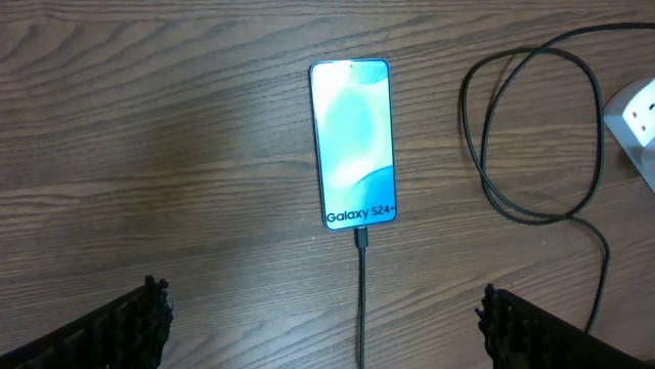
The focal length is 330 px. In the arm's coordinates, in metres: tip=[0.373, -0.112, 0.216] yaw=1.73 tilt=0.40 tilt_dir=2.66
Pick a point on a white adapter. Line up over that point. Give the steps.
White adapter: pixel (628, 114)
Spot straight below the gripper: (267, 187)
Offset right in the image ≈ 0.394 m
Offset up in the image ≈ 0.078 m
Image right, in the arm's axes = (cos(yaw), sin(yaw)) = (cos(1.73), sin(1.73)) = (-0.159, 0.987)
Image up, in the arm's axes = (-sin(yaw), cos(yaw)) = (-0.987, -0.159)
Move = offset right * image right + offset up * image up = 0.394 * (-0.159, 0.987) + 0.078 * (-0.987, -0.159) = (-0.140, 0.376) m
Goal = tip + move = (0.373, -0.112) + (-0.140, 0.376) = (0.233, 0.264) m
Length of the move = sqrt((-0.140)^2 + 0.376^2) = 0.401 m
Lined up already (within 0.02 m)? 0.401 >= 0.02, so no
